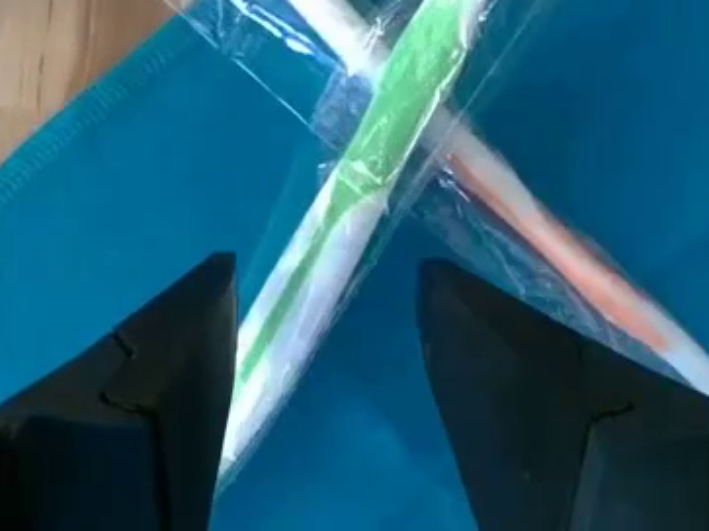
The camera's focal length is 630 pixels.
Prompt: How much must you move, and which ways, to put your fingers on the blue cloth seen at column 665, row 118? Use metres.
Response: right by 0.068; up by 0.025; forward by 0.025

